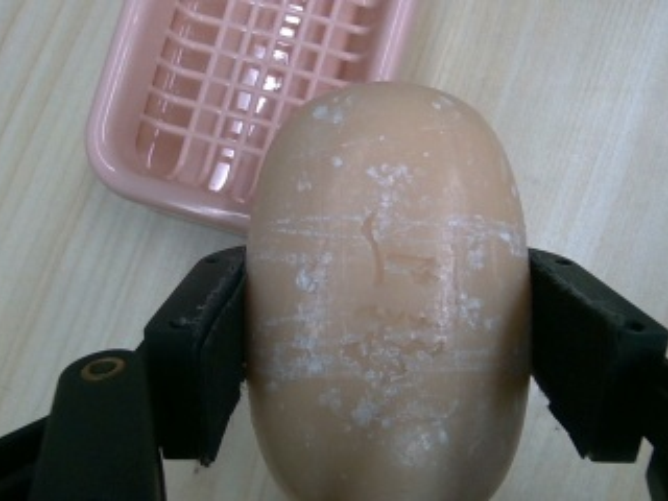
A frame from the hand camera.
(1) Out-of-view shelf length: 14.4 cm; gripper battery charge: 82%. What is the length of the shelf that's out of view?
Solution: 14.4 cm
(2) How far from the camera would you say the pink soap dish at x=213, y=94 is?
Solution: 15.5 centimetres, roughly.
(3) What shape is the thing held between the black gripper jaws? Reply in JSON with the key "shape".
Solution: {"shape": "rounded oval"}
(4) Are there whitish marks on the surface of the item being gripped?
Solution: Yes, there are whitish specks and scratches on its surface.
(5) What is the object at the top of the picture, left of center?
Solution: It is a pink plastic dish with a grid of slots, like a soap dish.
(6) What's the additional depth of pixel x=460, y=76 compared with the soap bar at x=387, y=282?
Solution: Estimated 9.1 centimetres.
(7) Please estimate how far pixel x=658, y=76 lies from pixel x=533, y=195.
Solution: It's about 6.4 centimetres.
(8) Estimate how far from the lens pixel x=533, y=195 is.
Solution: That's 16.1 centimetres.
